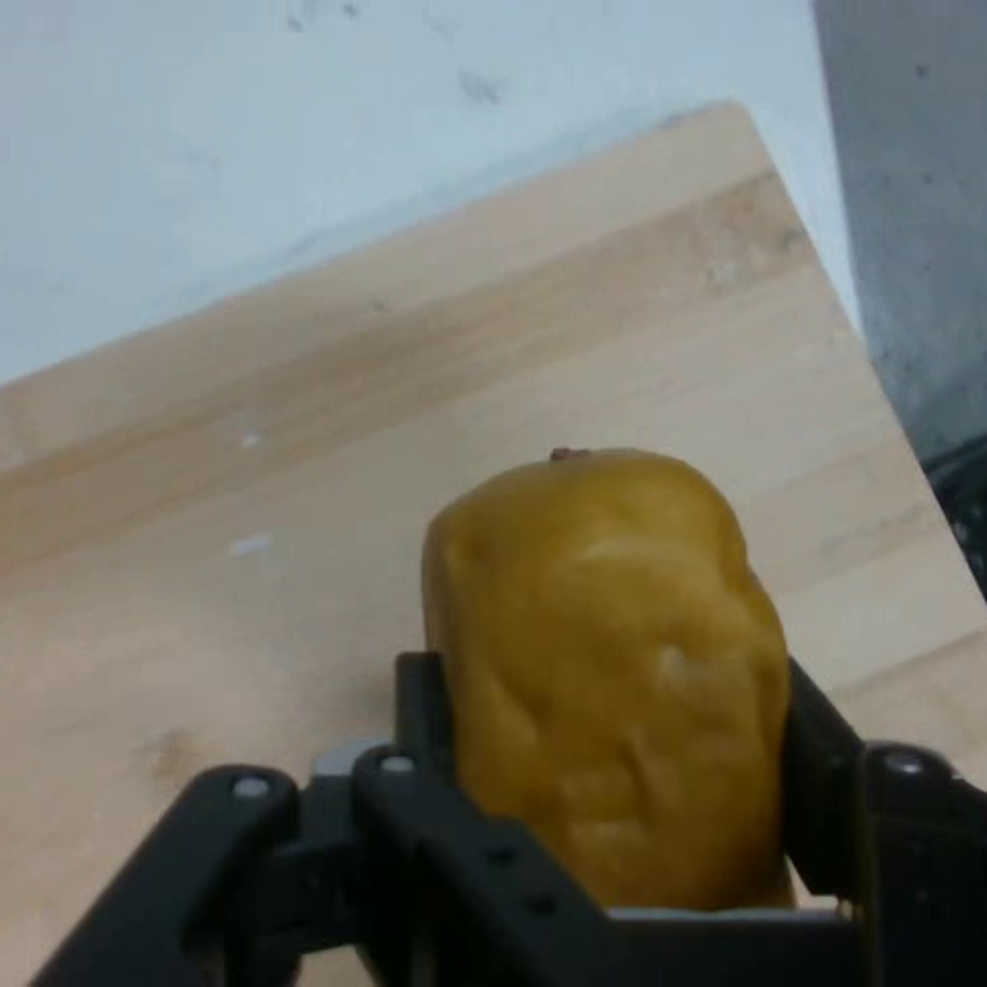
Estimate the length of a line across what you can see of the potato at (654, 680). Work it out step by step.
True size: about 4.3 cm
Edge pixels: (447, 682), (789, 679)
Size in the image = sqrt((789 - 447)^2 + (682 - 679)^2) = 342 px
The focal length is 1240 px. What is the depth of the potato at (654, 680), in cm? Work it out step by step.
Distance = focal length * true size / size in the image = 1240 * 4.3 / 342 = 15.6 cm
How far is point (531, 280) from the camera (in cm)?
29.6
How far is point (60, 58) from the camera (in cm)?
31.6
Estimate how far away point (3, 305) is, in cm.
30.7
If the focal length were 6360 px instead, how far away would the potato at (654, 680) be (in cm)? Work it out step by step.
Distance = focal length * true size / size in the image = 6360 * 4.3 / 342 = 80.0 cm
